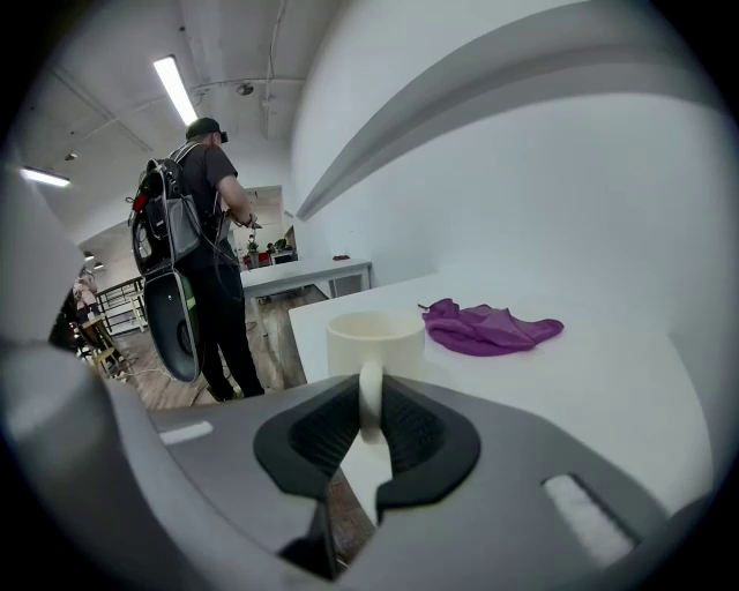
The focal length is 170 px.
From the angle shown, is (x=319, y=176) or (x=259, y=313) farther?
(x=259, y=313)

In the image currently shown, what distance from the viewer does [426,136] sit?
55.6 cm

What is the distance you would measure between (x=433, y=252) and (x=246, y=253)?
4.691 metres

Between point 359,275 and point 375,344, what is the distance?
114.6cm

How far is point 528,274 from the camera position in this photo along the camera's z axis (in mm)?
402

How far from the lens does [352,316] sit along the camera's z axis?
0.151m

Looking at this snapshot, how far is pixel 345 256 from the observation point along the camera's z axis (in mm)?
1511

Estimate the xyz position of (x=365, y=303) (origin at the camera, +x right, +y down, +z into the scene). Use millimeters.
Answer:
(-20, 30, 467)

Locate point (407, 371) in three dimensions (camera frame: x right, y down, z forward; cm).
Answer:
(2.4, 5.6, 11.6)

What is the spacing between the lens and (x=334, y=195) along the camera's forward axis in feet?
4.960

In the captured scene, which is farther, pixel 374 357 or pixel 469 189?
pixel 469 189

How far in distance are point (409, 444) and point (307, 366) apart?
21.0 cm

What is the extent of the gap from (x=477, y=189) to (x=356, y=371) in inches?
24.98

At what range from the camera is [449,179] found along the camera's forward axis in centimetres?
54.4

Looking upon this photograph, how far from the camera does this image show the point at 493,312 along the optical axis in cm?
32.0

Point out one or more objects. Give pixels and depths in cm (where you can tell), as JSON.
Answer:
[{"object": "handle", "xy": [370, 396], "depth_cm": 9.8}, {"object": "cup", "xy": [377, 335]}]

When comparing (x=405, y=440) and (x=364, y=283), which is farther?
(x=364, y=283)

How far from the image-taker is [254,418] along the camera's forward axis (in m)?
0.052
